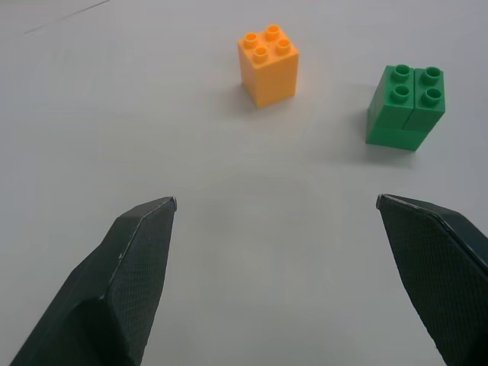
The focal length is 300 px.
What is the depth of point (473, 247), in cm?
6.3
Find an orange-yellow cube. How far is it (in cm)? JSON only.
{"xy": [268, 65], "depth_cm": 17.8}
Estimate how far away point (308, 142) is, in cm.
18.7
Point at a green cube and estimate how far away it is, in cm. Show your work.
Pixel: (406, 107)
Endpoints: (382, 127), (408, 66)
Size in the image = sqrt((408 - 382)^2 + (127 - 66)^2) = 66 px
True size: about 3.5 cm
Distance = focal length * true size / size in the image = 300 * 3.5 / 66 = 15.9 cm
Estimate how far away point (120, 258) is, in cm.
6.1
